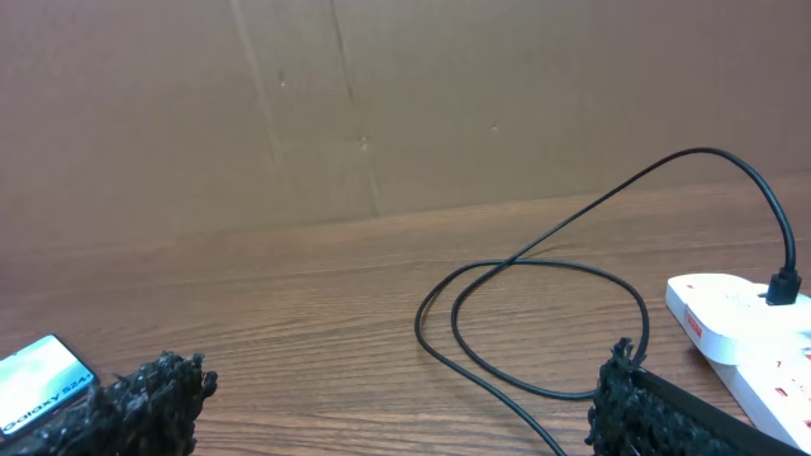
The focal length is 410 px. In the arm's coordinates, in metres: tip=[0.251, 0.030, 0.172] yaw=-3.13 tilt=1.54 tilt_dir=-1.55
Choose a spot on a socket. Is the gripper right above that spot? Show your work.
Socket: pixel (739, 321)
Where the gripper would land: below the picture
Gap right in the picture ≈ 0.194 m
Gap up in the picture ≈ 0.139 m
Picture right, in the arm's axes = (cos(yaw), sin(yaw)) = (cos(-3.13), sin(-3.13)) = (-1.000, -0.012)
Picture up, in the arm's axes = (-sin(yaw), cos(yaw)) = (0.012, -1.000)
Move = gap right × picture right + gap up × picture up = 0.194 × (-1.000, -0.012) + 0.139 × (0.012, -1.000) = (-0.192, -0.141) m
Target = tip + move = (0.251, 0.030) + (-0.192, -0.141) = (0.059, -0.111) m
Length of the move = √((-0.192)² + (-0.141)²) = 0.238 m
Lined up (within 0.02 m)? 0.238 ≥ 0.02, so no
